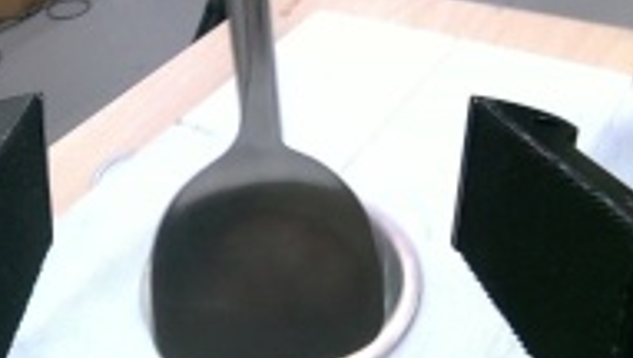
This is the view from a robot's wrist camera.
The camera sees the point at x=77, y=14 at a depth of 82 inches.
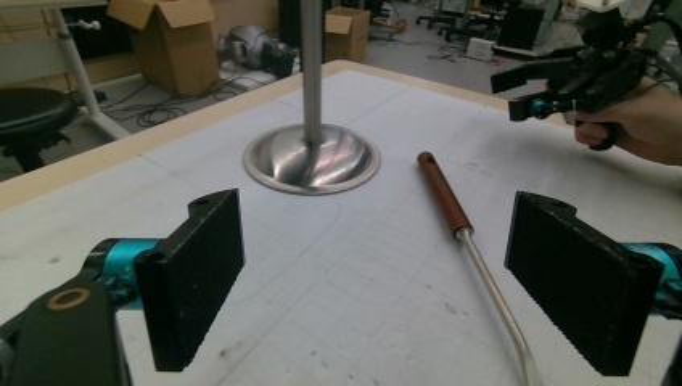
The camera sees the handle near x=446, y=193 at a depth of 12 inches.
